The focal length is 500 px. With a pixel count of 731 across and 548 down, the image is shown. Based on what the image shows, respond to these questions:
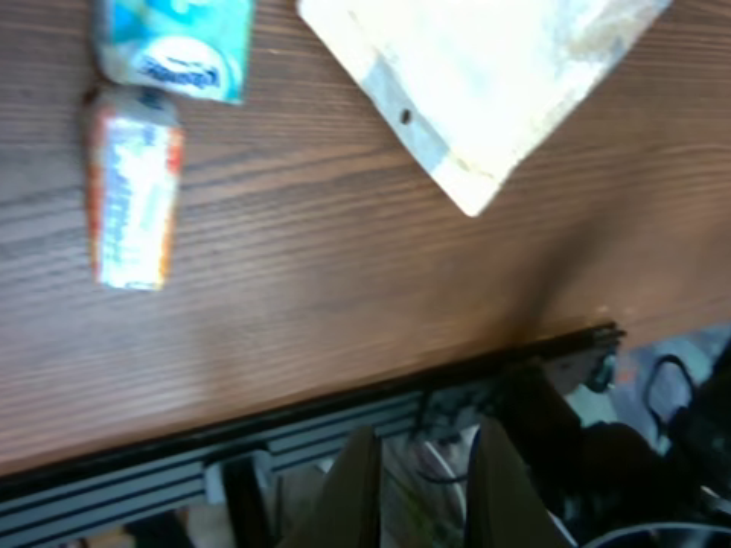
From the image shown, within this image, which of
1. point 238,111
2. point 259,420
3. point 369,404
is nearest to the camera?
point 238,111

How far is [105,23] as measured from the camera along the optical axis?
0.616 feet

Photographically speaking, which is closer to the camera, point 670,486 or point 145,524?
point 670,486

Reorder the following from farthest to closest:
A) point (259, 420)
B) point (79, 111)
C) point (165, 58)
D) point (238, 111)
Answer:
point (259, 420)
point (238, 111)
point (79, 111)
point (165, 58)

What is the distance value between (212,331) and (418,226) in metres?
0.146

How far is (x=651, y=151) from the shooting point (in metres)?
0.374

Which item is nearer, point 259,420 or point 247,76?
point 247,76

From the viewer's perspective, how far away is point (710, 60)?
1.115 feet

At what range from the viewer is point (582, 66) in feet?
0.874

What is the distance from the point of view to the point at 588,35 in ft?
0.843

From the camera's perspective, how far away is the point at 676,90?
1.132 feet

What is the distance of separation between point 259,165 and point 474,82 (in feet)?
0.396

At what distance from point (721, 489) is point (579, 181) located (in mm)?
220

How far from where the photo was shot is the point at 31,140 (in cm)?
21.8

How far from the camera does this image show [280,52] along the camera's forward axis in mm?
233

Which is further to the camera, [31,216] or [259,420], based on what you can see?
[259,420]

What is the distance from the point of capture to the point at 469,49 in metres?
0.245

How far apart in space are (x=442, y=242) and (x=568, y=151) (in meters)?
0.111

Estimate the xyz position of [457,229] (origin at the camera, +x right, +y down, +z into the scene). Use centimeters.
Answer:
(6.5, -3.1, 34.2)

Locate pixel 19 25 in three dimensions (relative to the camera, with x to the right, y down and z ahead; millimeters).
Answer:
(-128, -92, 194)

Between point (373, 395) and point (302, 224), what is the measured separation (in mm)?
173

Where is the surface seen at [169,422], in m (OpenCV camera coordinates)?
(-0.131, 0.100, 0.345)

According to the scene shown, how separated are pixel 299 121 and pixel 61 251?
13.1cm
